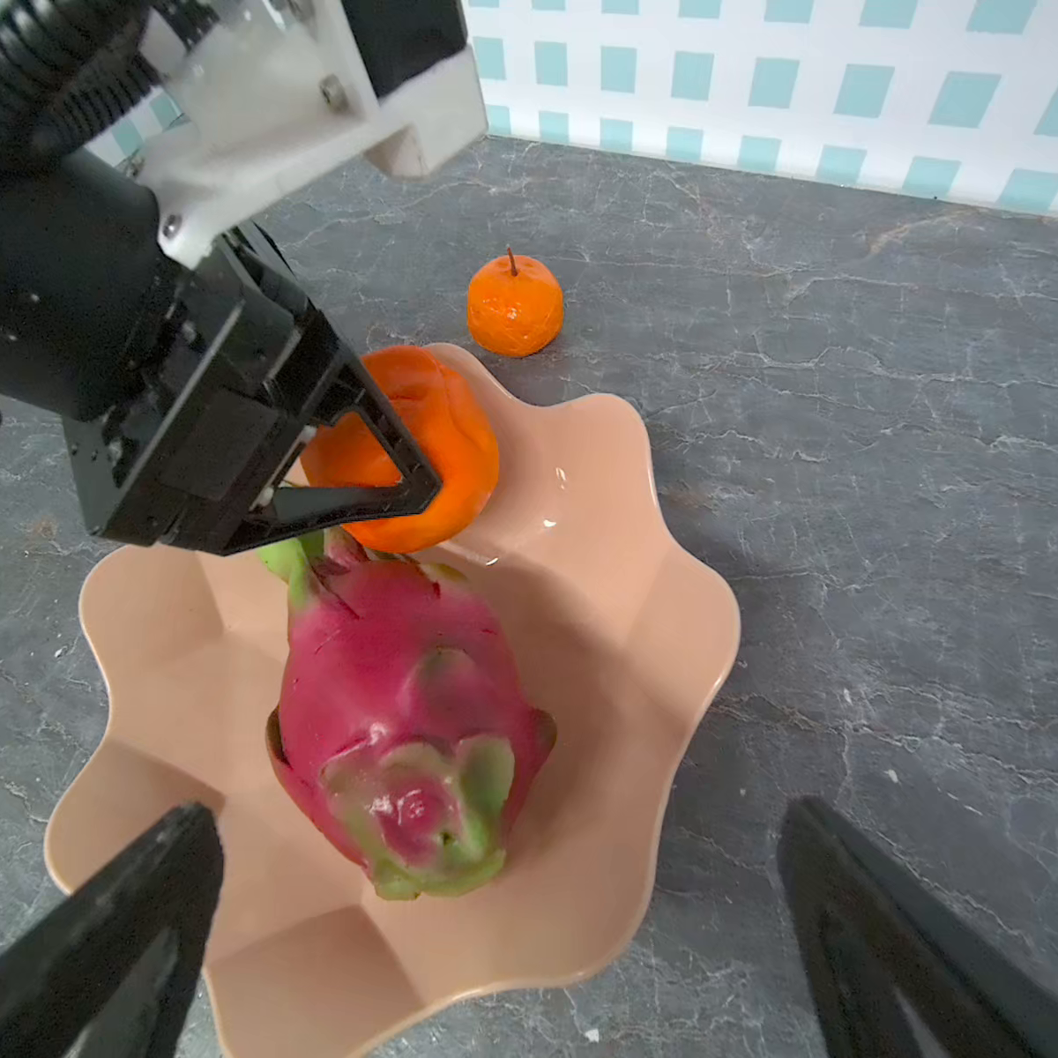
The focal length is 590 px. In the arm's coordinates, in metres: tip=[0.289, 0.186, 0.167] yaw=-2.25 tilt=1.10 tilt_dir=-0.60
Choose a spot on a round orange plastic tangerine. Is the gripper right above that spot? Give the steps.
Round orange plastic tangerine: at (435, 431)
Spot straight below the gripper: (545, 900)
Offset right in the image ~ -0.028 m
Offset up in the image ~ 0.130 m
Image right, in the arm's axes = (cos(yaw), sin(yaw)) = (cos(-2.25), sin(-2.25)) = (-0.628, -0.778)
Image up, in the arm's axes = (-sin(yaw), cos(yaw)) = (0.778, -0.628)
Move = offset right * image right + offset up * image up = -0.028 * (-0.628, -0.778) + 0.130 * (0.778, -0.628) = (0.119, -0.060) m
Target = tip + move = (0.289, 0.186) + (0.119, -0.060) = (0.408, 0.126) m
Length of the move = sqrt(0.119**2 + (-0.060)**2) = 0.133 m
Lined up (within 0.02 m)? 0.133 >= 0.02, so no
